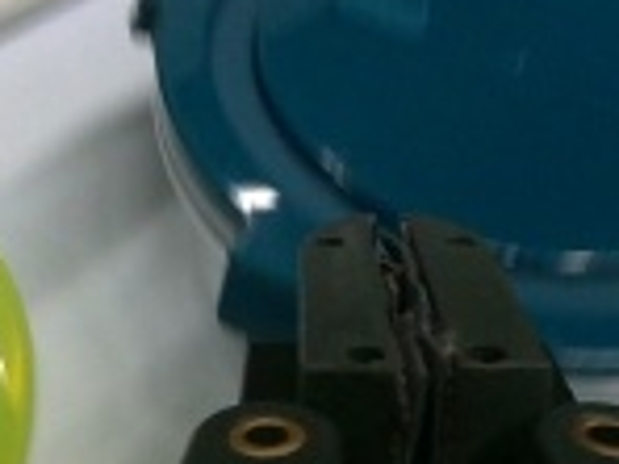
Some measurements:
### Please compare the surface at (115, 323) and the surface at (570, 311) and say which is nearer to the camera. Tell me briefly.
The surface at (570, 311), by the look of it.

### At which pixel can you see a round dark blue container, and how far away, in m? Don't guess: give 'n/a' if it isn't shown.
(524, 148), 0.18 metres

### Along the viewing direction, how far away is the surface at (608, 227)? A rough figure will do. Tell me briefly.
That's 0.17 metres.

